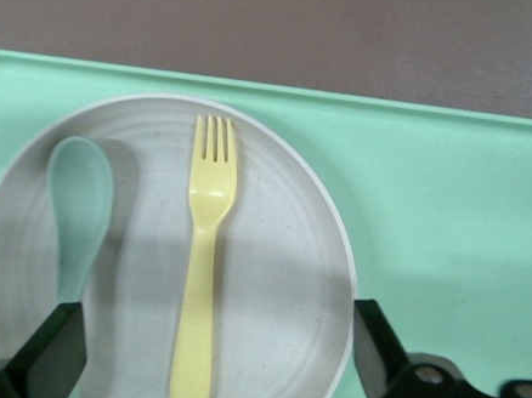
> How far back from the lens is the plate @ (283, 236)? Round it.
Roughly 25cm.
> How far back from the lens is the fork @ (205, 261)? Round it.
Roughly 24cm.
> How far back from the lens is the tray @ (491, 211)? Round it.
Roughly 24cm.
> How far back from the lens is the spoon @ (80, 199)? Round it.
Roughly 25cm.
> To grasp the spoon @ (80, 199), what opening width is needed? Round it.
Roughly 3cm.
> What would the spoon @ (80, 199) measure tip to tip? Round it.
Roughly 8cm.
